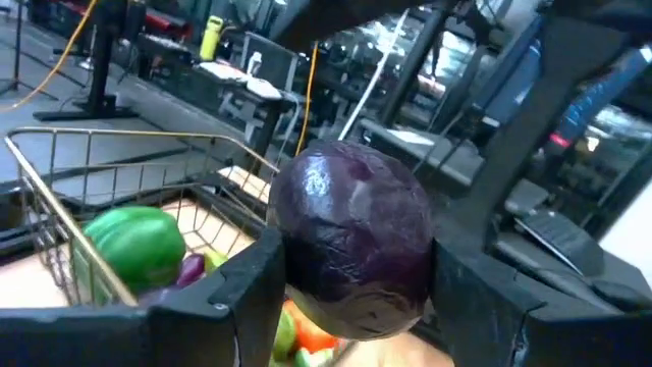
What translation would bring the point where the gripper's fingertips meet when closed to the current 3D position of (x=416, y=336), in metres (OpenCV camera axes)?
(0.099, 0.169, 0.302)

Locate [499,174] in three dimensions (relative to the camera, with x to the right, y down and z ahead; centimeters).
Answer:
(18.2, -1.3, 35.0)

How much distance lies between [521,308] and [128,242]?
288 millimetres

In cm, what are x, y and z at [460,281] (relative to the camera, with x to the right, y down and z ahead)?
(3.3, 2.4, 8.3)

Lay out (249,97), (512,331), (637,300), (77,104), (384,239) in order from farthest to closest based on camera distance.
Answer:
(77,104)
(249,97)
(637,300)
(384,239)
(512,331)

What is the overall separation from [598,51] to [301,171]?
1.088 feet

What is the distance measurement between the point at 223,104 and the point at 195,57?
0.98 metres

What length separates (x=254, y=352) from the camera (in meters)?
0.07

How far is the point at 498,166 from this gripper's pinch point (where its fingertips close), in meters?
0.30

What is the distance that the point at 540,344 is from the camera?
0.187 feet

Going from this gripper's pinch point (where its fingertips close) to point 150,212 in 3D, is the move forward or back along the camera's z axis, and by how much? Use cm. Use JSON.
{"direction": "forward", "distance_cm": 19.2}

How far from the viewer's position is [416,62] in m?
0.87

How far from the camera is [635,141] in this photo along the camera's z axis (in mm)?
2823

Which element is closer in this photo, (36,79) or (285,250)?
(285,250)

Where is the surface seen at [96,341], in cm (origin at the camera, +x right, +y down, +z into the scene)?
(-2.5, 1.7, 3.5)

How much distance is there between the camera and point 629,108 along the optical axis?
2845 millimetres

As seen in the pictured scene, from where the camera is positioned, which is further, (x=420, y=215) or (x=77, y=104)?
(x=77, y=104)

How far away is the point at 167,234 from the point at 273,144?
7.703 ft

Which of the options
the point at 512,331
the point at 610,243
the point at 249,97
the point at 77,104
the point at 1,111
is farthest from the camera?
the point at 610,243

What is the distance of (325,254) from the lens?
90 mm

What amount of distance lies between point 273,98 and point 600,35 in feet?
5.17

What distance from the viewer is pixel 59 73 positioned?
2726 mm

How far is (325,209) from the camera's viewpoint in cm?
9.1

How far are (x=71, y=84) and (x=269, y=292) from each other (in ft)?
11.22

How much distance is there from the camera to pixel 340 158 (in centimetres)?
9.7

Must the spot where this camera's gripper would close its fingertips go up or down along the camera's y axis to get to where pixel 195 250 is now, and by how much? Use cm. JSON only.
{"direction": "down", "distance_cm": 5.7}
